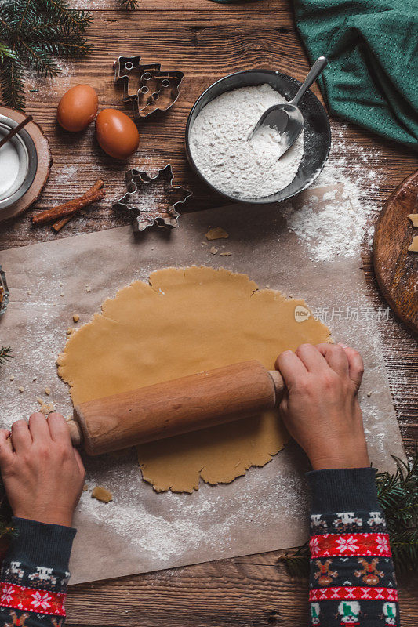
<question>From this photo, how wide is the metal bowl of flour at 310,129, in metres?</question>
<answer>Roughly 0.155 m.</answer>
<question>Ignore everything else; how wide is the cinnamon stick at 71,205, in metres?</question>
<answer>Roughly 0.015 m.</answer>
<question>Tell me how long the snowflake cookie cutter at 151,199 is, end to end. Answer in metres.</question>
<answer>Roughly 0.090 m.</answer>
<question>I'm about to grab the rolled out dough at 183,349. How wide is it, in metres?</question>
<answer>Roughly 0.254 m.</answer>
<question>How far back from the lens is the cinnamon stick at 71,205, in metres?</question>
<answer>Roughly 0.865 m.</answer>
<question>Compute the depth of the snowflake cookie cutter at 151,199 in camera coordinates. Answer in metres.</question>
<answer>Roughly 0.884 m.</answer>
